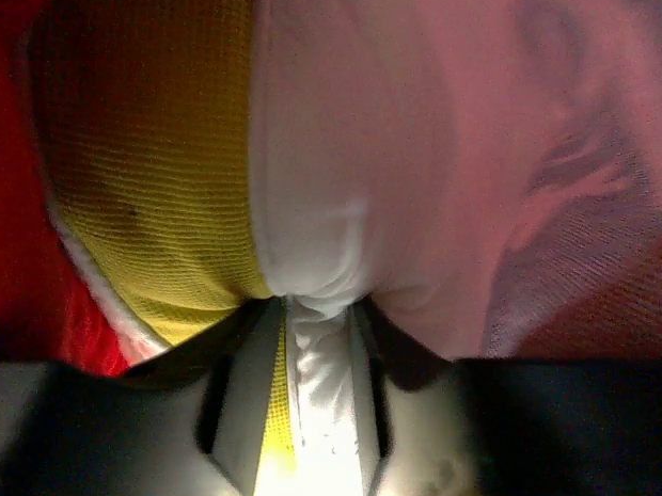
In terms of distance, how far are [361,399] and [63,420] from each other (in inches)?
3.05

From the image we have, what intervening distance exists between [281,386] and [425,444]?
88mm

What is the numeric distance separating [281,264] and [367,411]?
4.8 cm

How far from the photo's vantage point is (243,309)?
0.390 ft

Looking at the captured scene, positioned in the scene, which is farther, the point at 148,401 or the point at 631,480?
the point at 148,401

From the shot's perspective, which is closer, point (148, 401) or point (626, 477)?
point (626, 477)

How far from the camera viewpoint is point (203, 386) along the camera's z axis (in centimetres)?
7.0

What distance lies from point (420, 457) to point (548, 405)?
27mm

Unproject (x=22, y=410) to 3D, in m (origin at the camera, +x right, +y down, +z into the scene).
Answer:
(-0.025, 0.013, 0.034)

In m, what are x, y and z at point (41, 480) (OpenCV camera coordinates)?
(-0.026, 0.021, 0.036)

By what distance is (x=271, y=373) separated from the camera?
130 mm

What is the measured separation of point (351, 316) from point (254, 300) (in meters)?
0.03

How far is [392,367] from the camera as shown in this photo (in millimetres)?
78

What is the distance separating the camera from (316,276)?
0.12 meters

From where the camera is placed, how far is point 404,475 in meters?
0.06

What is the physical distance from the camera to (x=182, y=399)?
2.37 inches

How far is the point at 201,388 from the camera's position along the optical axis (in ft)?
0.23

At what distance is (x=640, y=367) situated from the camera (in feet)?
0.11

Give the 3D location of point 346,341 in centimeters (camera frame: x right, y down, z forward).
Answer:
(0.5, 3.0, 13.3)
